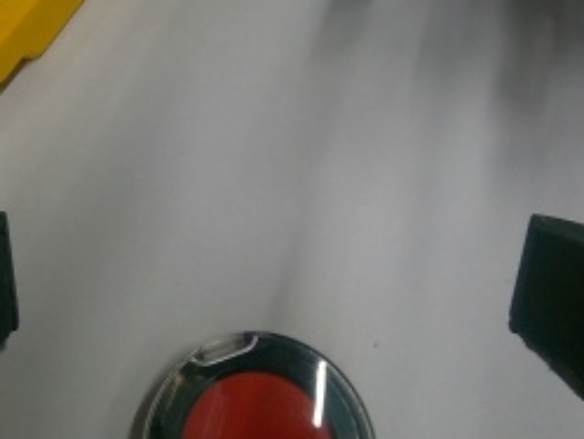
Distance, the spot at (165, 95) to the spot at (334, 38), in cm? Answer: Roughly 8.6 cm in a straight line.
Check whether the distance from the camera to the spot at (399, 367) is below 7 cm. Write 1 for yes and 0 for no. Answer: 0
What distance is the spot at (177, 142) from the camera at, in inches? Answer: Roughly 7.6 in from the viewpoint.
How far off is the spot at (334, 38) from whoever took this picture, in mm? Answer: It's 239 mm away.
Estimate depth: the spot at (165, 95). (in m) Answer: That's 0.204 m.
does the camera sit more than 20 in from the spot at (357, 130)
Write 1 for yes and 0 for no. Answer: 0
